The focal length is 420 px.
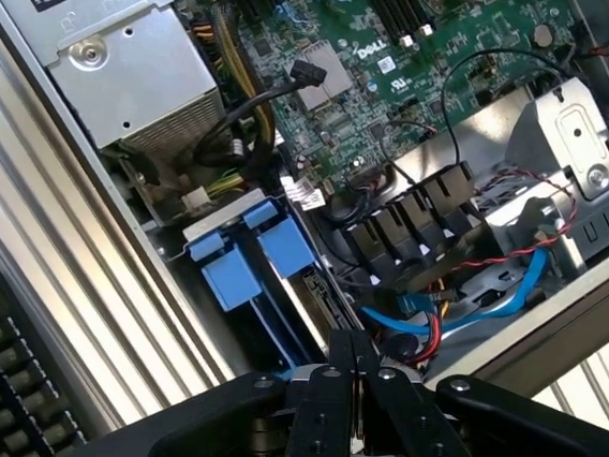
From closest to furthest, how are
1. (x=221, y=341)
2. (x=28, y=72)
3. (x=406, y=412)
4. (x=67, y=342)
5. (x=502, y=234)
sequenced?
(x=406, y=412) → (x=28, y=72) → (x=221, y=341) → (x=502, y=234) → (x=67, y=342)

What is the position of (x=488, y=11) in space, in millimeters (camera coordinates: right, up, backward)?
(168, 199, -376)

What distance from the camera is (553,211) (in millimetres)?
239

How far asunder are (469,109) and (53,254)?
385 mm

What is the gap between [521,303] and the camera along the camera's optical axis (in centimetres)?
23.3

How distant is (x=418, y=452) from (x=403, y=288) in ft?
0.699

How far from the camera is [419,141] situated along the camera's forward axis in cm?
37.2

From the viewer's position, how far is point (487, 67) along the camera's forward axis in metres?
0.371

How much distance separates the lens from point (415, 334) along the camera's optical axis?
267 millimetres

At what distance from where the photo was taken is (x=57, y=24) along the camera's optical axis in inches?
7.53

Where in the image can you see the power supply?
(137, 72)

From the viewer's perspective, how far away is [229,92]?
0.339m

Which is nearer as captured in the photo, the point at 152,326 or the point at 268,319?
the point at 268,319

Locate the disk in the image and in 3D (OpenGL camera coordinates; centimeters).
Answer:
(287, 250), at (-0.9, -1.1, -22.2)

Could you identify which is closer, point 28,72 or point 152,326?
point 28,72

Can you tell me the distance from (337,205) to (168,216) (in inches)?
6.73

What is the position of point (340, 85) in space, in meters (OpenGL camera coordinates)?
(0.030, 0.120, -0.350)

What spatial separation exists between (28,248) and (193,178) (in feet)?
0.494

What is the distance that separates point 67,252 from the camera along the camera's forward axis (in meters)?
0.360
